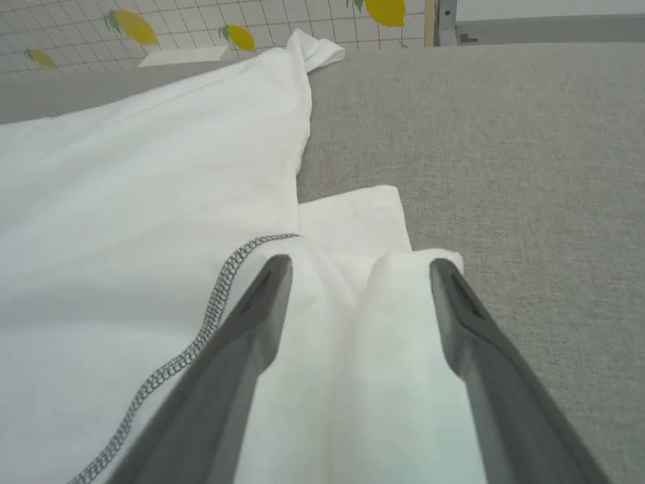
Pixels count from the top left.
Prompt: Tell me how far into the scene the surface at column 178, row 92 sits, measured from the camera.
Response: About 27.3cm

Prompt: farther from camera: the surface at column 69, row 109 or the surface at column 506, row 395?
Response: The surface at column 69, row 109

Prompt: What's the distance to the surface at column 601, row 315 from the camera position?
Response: About 14.2cm

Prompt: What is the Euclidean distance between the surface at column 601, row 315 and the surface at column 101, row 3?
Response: About 109.0cm

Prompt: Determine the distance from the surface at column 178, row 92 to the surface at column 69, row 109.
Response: About 13.5cm

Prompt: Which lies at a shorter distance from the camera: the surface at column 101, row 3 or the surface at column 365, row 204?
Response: The surface at column 365, row 204

